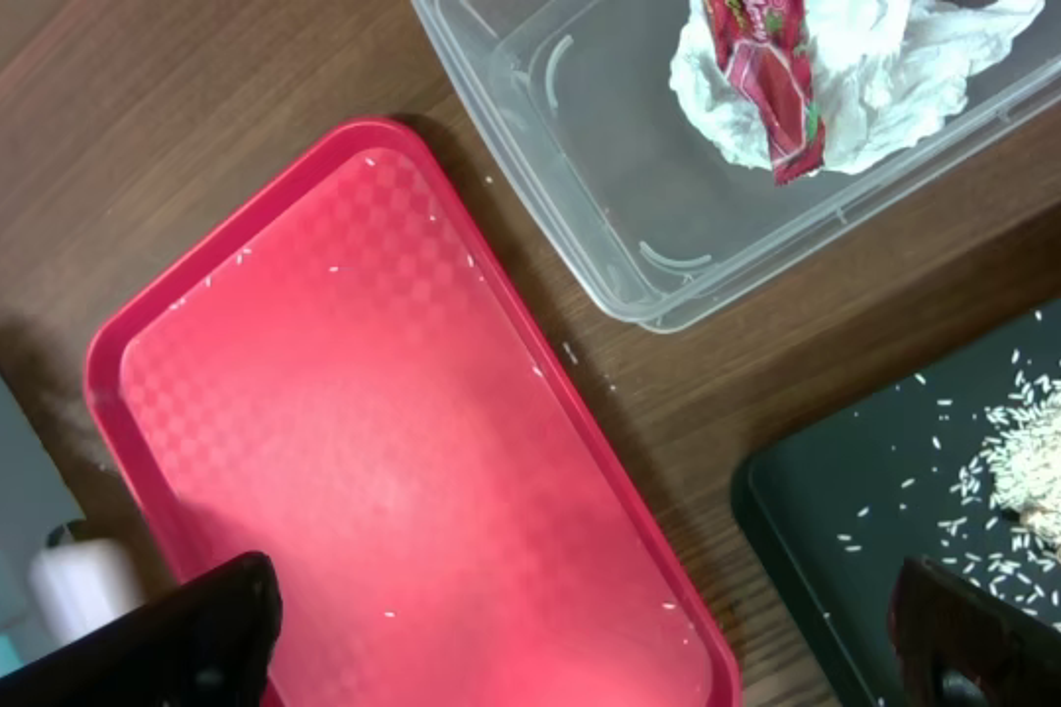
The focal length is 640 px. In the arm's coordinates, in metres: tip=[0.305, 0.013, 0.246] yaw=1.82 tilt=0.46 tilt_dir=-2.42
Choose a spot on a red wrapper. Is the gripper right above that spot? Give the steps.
Red wrapper: at (757, 69)
Going straight down, the gripper lands at: (692, 405)
Error right in the picture ≈ 0.032 m
Error up in the picture ≈ 0.162 m
Picture right, in the arm's axes = (cos(yaw), sin(yaw)) = (cos(1.82), sin(1.82)) = (-0.247, 0.969)
Picture up, in the arm's axes = (-sin(yaw), cos(yaw)) = (-0.969, -0.247)
Move = error right * picture right + error up * picture up = 0.032 * (-0.247, 0.969) + 0.162 * (-0.969, -0.247) = (-0.165, -0.009) m
Target = tip + move = (0.305, 0.013) + (-0.165, -0.009) = (0.140, 0.004) m
Length of the move = sqrt((-0.165)^2 + (-0.009)^2) = 0.165 m
Lined up (within 0.02 m)? 0.165 >= 0.02, so no
